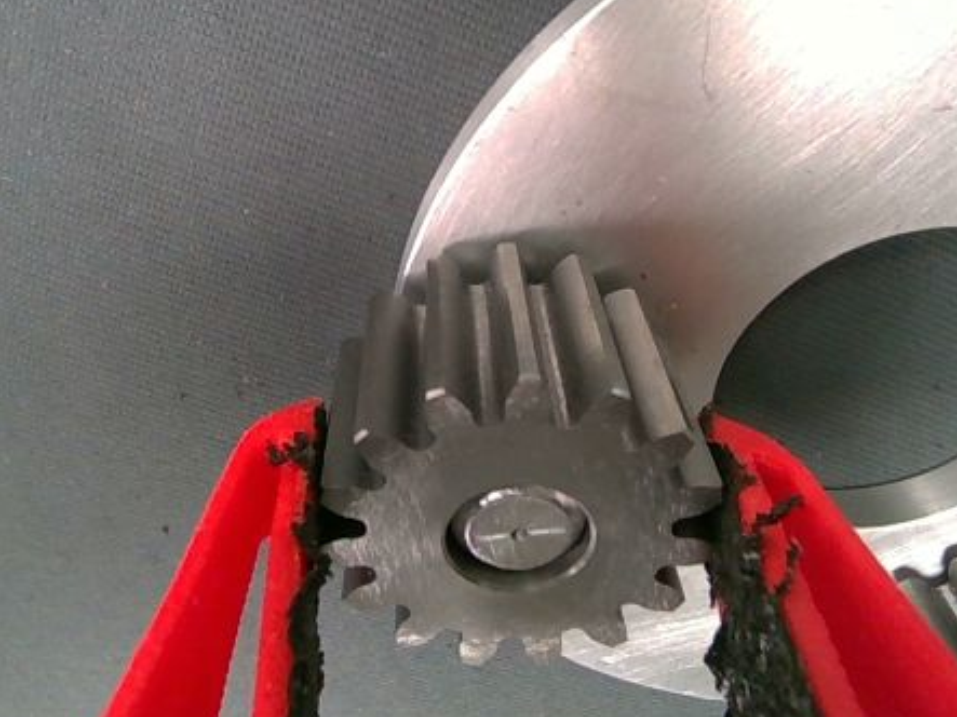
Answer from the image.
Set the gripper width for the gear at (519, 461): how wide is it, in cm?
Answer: 3.5cm
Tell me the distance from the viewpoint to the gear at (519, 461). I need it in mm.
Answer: 80mm
